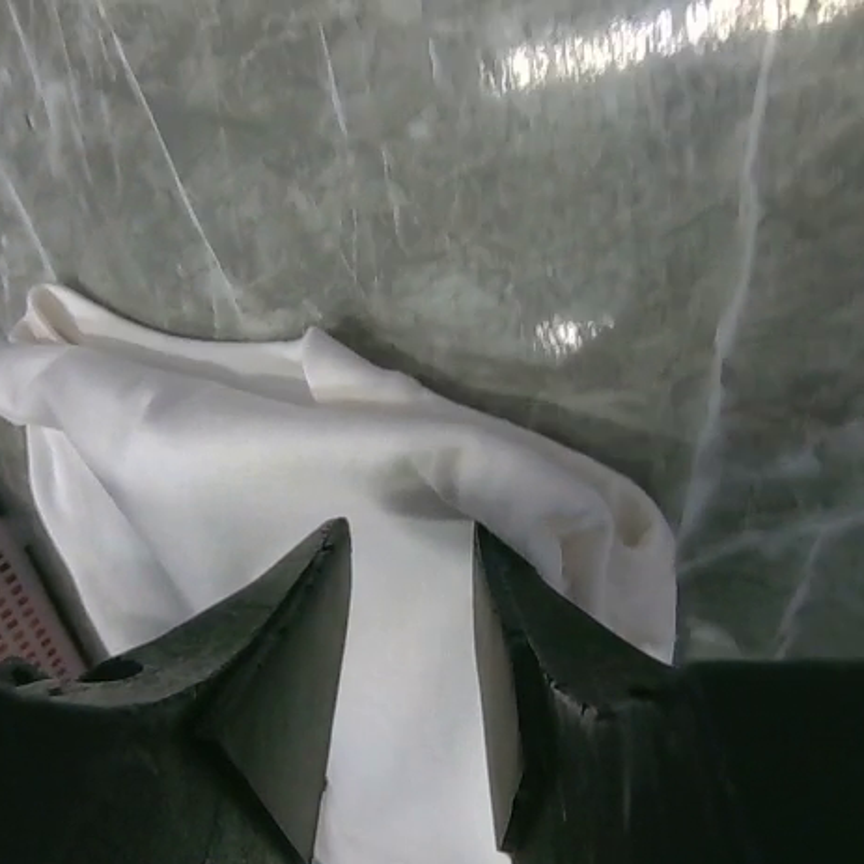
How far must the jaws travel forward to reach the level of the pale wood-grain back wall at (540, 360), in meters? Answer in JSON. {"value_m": null}
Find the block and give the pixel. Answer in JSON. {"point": null}
